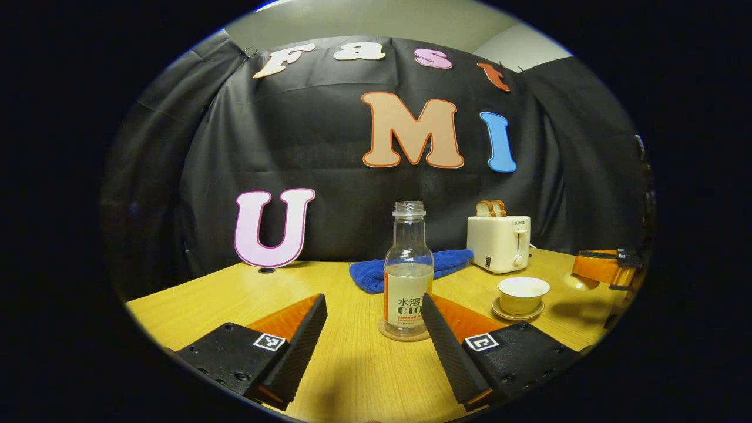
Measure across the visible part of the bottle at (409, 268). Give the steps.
Physical size ≈ 5.2 cm
Endpoints: (384, 268), (433, 268)
Apparent size = 433 - 384 = 49 px
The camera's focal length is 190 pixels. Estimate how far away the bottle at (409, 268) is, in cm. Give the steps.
Distance from the camera = focal length * physical size / apparent size = 190 * 5.2 / 49 = 20.2 cm
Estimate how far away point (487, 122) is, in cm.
58.1
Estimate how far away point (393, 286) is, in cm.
18.6
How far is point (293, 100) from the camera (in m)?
0.525
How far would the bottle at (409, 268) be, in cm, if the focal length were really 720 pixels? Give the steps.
Distance from the camera = focal length * physical size / apparent size = 720 * 5.2 / 49 = 76.4 cm
